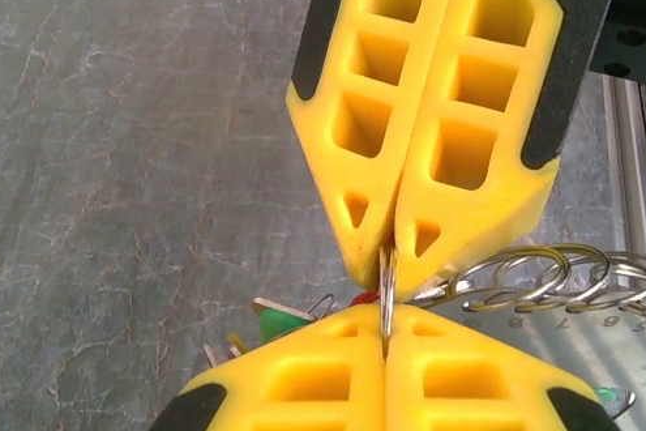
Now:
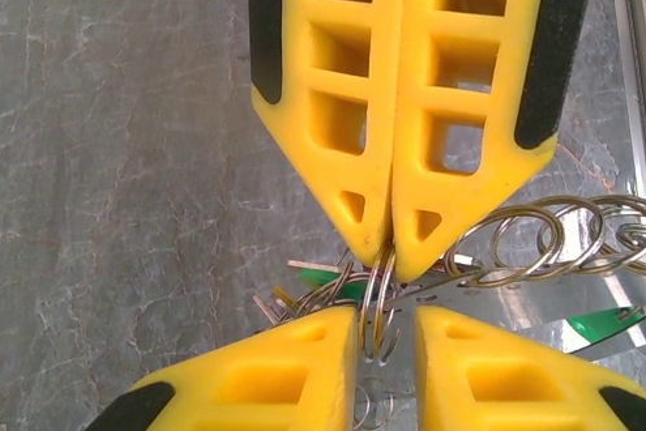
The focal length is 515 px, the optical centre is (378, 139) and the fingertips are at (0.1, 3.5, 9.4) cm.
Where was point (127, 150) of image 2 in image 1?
[103, 179]
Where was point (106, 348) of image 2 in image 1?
[19, 392]
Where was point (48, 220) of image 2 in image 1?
out of view
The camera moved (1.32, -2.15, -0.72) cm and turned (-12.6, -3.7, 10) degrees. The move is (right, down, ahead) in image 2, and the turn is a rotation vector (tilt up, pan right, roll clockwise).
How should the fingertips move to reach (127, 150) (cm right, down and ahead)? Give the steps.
In image 1: (103, 179)
Lens distortion: small
With the camera's turn undone = (103, 179) rotated by (12.6, 3.7, -10) degrees = (146, 109)
Parallax in y = 109 - 150 = -41 px
Pixels from centre = 109 - 139 = -30 px
Depth = (focal length × move down - pixels from centre × move ahead) / parallax = (515 × (-2.15) - (-30) × (-0.72)) / (-41) = (-1107.25 - 21.6) / (-41) = -1128.85 / (-41) = 27.5 cm
Right of the camera = (x - centre x) × depth / focal length = (127 - 378) × 27.5 / 515 = -13.4 cm
Down from the camera = (y - centre y) × depth / focal length = (150 - 139) × 27.5 / 515 = 0.6 cm
From the fingertips = (right, down, depth) - fingertips = (-13.4, 0.6, 27.5) - (0.1, 3.5, 9.4) = (-13.5, -2.9, 18.1) cm
Between the fingers? no
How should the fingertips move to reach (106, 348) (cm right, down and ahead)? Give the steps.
In image 1: (19, 392)
Lens distortion: small
With the camera's turn undone = (19, 392) rotated by (12.6, 3.7, -10) degrees = (127, 304)
Parallax in y = 304 - 348 = -44 px
Pixels from centre = 304 - 139 = 165 px
Depth = (focal length × move down - pixels from centre × move ahead) / parallax = (515 × (-2.15) - 165 × (-0.72)) / (-44) = (-1107.25 - (-118.8)) / (-44) = -988.45 / (-44) = 22.5 cm
Right of the camera = (x - centre x) × depth / focal length = (106 - 378) × 22.5 / 515 = -11.9 cm
Down from the camera = (y - centre y) × depth / focal length = (348 - 139) × 22.5 / 515 = 9.1 cm
From the fingertips = (right, down, depth) - fingertips = (-11.9, 9.1, 22.5) - (0.1, 3.5, 9.4) = (-12.0, 5.6, 13.1) cm
Between the fingers? no
